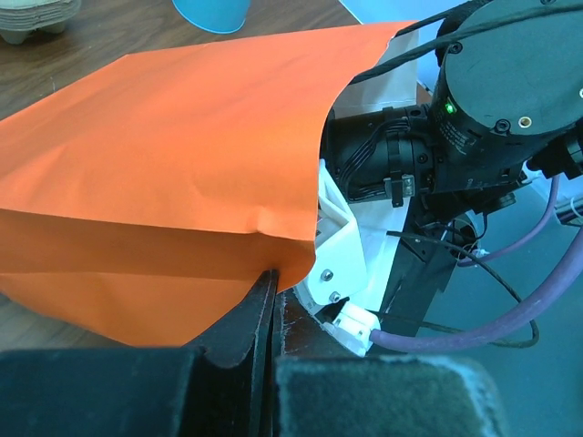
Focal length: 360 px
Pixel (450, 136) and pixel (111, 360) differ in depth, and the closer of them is pixel (111, 360).
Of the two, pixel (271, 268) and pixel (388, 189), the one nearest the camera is pixel (271, 268).
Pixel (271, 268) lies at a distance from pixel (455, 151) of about 10.3 cm.
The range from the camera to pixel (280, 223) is 11.8 cm.
